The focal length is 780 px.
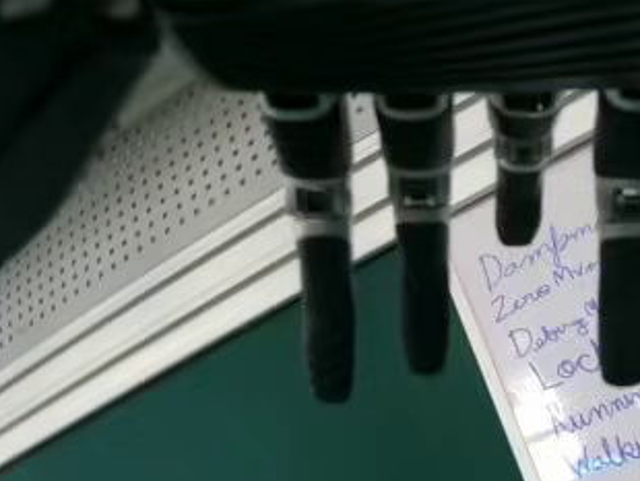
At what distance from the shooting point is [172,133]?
1.04m

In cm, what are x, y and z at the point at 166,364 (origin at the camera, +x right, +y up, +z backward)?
(-17.6, -13.8, -87.4)

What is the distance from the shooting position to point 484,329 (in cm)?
69.0

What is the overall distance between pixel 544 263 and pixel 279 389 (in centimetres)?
29.5

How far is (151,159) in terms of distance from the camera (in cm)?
103.8

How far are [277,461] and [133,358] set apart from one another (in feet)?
0.82

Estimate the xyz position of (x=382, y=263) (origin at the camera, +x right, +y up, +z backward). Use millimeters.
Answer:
(61, -22, -773)

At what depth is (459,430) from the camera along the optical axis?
66.4 centimetres

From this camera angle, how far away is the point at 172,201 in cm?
98.0

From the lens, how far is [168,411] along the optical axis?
0.85 metres

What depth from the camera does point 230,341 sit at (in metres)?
0.84

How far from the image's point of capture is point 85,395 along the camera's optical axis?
0.93 meters

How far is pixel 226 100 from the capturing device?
1005mm

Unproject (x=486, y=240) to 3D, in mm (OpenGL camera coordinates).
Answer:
(156, 1, -722)
